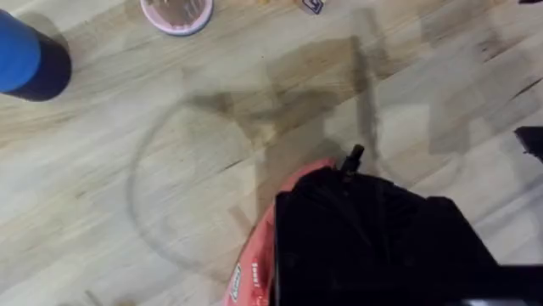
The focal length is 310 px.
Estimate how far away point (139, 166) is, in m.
0.365
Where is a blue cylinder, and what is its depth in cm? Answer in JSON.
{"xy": [25, 63], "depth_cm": 28.8}
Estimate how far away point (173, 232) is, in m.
0.368
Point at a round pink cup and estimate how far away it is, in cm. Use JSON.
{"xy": [176, 13], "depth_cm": 32.9}
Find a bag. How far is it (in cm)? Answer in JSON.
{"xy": [255, 263], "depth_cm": 30.4}
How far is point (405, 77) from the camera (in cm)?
39.6
